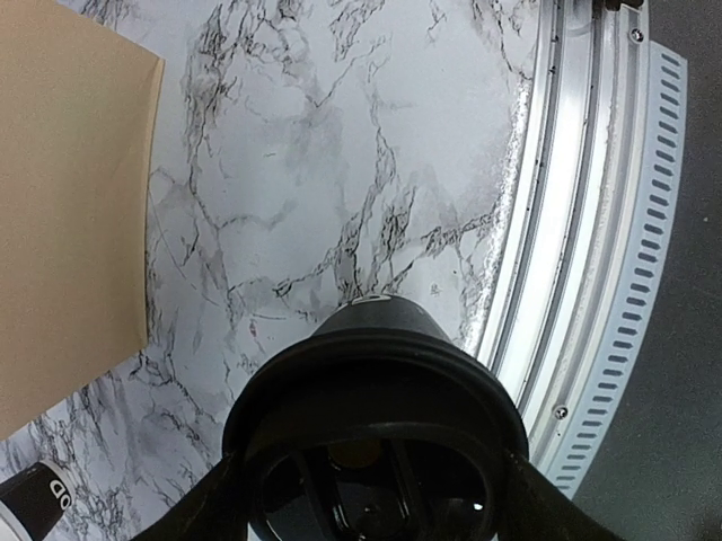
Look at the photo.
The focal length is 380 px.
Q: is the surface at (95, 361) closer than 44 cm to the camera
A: Yes.
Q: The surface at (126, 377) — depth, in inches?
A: 10.3 in.
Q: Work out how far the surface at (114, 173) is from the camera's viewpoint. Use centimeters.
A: 19.3 cm.
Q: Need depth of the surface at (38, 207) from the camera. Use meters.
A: 0.136 m.
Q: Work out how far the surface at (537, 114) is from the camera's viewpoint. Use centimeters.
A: 20.4 cm.
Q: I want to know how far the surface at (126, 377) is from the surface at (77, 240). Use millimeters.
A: 142 mm.
